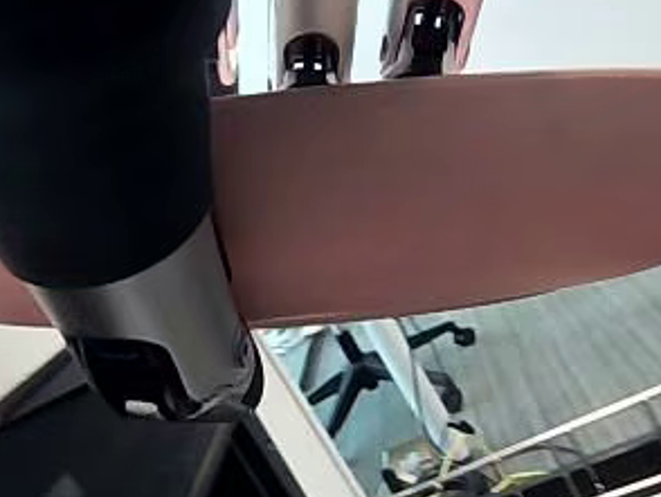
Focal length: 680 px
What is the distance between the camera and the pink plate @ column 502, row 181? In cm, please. The distance from the camera to the pink plate @ column 502, row 181 is 9.6 cm.
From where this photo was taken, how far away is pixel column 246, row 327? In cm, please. The estimated depth of pixel column 246, row 327 from the camera is 10.2 cm.
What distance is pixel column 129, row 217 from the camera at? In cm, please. The estimated depth of pixel column 129, row 217 from the camera is 7.0 cm.
